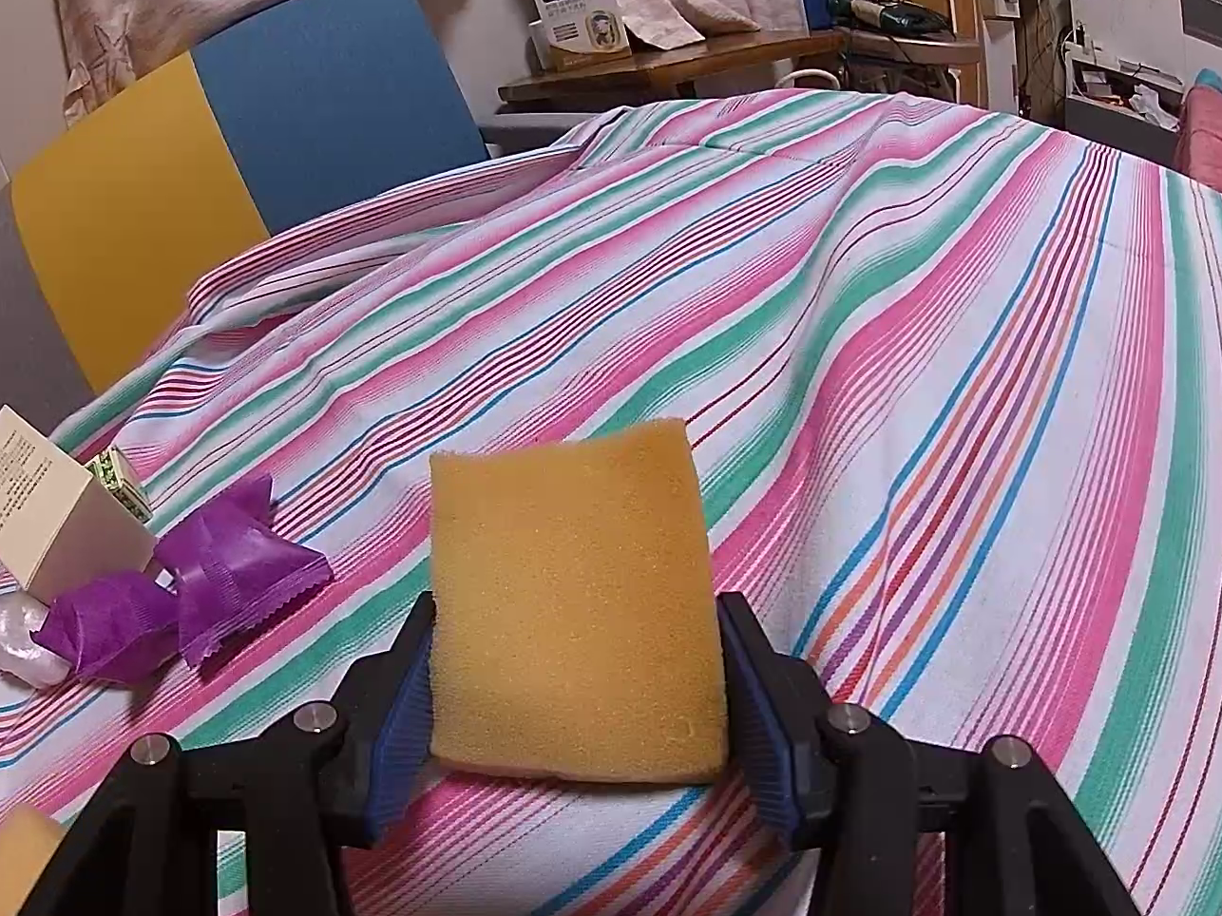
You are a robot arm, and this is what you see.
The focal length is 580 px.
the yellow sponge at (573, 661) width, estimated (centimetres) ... 5.2
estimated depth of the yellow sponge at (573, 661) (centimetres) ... 10.0
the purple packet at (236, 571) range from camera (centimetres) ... 15.3
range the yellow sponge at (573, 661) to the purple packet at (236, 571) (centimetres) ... 11.6
